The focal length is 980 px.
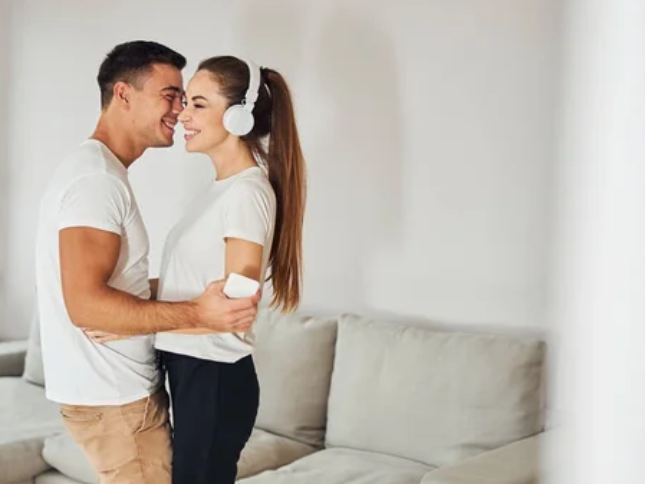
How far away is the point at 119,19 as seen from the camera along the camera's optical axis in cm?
385

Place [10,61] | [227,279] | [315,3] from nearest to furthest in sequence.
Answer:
[227,279] < [315,3] < [10,61]

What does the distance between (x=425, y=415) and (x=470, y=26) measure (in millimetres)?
1167

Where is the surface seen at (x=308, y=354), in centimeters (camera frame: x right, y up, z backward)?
(-4, -34, -298)

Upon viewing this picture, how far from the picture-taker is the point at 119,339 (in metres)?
1.72

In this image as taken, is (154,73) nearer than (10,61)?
Yes

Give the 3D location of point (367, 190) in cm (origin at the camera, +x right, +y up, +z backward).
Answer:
(15, 17, -322)

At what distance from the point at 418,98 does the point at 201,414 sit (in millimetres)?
1615

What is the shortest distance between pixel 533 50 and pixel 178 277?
4.84 feet

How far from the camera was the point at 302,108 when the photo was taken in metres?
3.35

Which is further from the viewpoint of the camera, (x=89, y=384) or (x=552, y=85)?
(x=552, y=85)

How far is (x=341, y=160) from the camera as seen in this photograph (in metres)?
3.28

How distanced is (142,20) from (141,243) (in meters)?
2.24

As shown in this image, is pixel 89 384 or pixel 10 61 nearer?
pixel 89 384

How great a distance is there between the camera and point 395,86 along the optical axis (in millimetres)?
3121

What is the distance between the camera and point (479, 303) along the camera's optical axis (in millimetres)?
2964

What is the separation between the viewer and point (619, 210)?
15.5 inches

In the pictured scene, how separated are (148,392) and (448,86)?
162 centimetres

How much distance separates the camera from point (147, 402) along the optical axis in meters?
1.74

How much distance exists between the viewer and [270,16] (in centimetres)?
341

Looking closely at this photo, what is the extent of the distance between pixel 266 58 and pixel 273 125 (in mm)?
1590

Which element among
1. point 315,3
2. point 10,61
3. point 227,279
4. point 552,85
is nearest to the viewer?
point 227,279

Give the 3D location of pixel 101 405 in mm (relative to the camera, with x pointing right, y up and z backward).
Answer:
(-382, -283, -1694)
